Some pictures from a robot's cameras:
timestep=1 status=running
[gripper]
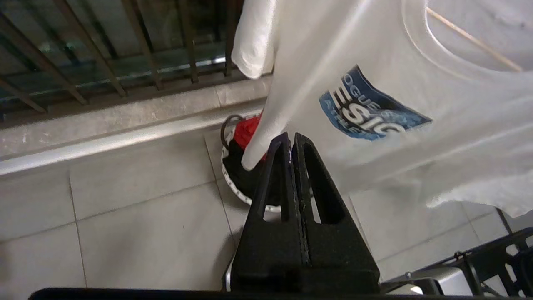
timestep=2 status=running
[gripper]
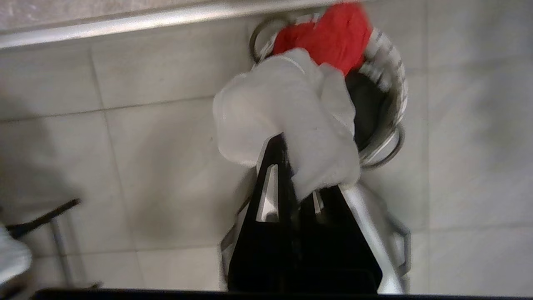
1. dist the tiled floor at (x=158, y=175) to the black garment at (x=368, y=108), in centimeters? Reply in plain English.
A straight line from the tiled floor at (x=158, y=175) to the black garment at (x=368, y=108) would be 85.9 cm long.
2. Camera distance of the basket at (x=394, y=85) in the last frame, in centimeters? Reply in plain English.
The basket at (x=394, y=85) in the last frame appears at a camera distance of 64.4 cm.
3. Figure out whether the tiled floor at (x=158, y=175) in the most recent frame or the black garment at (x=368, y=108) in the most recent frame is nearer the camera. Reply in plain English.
Of the black garment at (x=368, y=108) in the most recent frame and the tiled floor at (x=158, y=175) in the most recent frame, the lower depth value goes to the black garment.
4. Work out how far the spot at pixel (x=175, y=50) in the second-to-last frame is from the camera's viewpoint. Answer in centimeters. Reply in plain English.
The photo places the spot at pixel (x=175, y=50) in the second-to-last frame at a depth of 89.1 cm.
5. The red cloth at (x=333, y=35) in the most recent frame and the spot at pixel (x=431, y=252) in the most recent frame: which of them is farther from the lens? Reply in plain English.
Checking the red cloth at (x=333, y=35) in the most recent frame against the spot at pixel (x=431, y=252) in the most recent frame, the farther from the camera turns out to be the spot at pixel (x=431, y=252) in the most recent frame.
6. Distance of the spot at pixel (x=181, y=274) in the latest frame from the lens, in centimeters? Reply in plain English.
Measured from the camera, the spot at pixel (x=181, y=274) in the latest frame is 120.8 cm away.
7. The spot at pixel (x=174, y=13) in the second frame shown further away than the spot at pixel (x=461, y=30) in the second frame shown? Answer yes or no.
no
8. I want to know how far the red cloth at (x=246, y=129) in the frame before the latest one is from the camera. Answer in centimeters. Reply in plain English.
From where the picture was taken, the red cloth at (x=246, y=129) in the frame before the latest one is about 99.1 cm away.
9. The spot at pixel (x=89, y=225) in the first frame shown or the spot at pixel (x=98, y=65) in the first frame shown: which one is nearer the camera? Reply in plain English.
Comparing the spot at pixel (x=89, y=225) in the first frame shown and the spot at pixel (x=98, y=65) in the first frame shown, the smaller distance from the camera belongs to the spot at pixel (x=98, y=65) in the first frame shown.
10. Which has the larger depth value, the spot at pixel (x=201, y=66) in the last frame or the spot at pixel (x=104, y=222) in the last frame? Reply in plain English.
Comparing the spot at pixel (x=104, y=222) in the last frame and the spot at pixel (x=201, y=66) in the last frame, the more distant object is the spot at pixel (x=104, y=222) in the last frame.
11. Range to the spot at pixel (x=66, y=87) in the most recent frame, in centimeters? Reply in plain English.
The photo places the spot at pixel (x=66, y=87) in the most recent frame at a depth of 108.1 cm.
